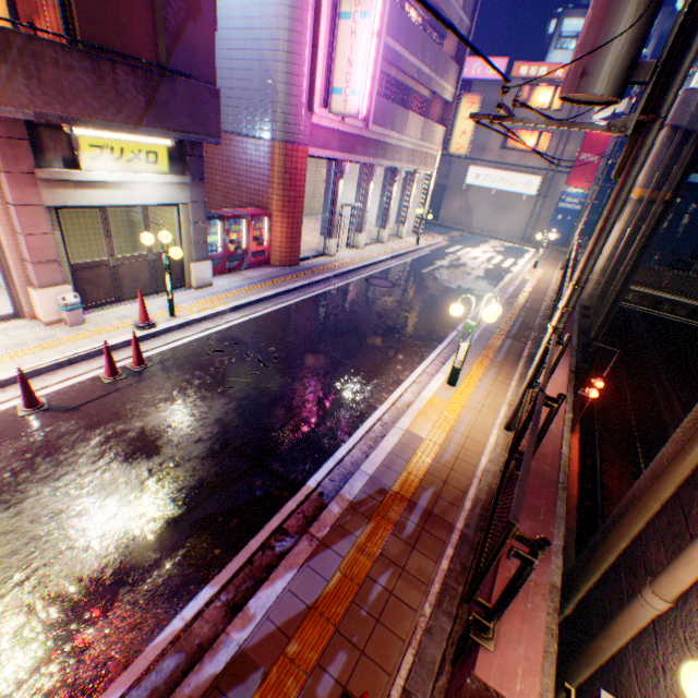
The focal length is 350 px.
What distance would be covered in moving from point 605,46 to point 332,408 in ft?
22.5

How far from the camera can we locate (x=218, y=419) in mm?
6590

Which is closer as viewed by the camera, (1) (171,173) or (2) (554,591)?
(2) (554,591)

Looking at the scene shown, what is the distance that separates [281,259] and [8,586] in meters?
12.5

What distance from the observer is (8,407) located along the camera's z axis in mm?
6102

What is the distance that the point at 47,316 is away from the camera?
317 inches

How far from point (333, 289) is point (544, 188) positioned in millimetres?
25727

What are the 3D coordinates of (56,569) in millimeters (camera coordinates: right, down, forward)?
(-3409, 2571, 4062)

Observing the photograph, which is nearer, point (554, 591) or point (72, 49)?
point (554, 591)

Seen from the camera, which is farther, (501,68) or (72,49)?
(501,68)

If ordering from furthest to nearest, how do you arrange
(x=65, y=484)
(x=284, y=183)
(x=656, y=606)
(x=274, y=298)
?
1. (x=284, y=183)
2. (x=274, y=298)
3. (x=65, y=484)
4. (x=656, y=606)

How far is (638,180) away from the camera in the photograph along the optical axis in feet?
60.1

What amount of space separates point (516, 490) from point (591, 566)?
2.96 metres

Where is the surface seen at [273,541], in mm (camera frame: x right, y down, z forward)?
(-1022, 2596, 4707)

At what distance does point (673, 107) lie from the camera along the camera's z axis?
16.5 m

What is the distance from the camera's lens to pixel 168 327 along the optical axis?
29.3 feet

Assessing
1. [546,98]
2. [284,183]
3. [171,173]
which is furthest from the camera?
[546,98]

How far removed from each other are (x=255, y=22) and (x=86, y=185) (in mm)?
8307

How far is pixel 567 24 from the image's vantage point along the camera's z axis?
44969mm

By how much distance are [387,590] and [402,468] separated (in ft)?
6.50

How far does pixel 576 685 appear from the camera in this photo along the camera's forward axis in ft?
14.2

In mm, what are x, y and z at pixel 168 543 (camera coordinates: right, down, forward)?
(-2325, 2508, 4496)

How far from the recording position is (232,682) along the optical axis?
3.29 m
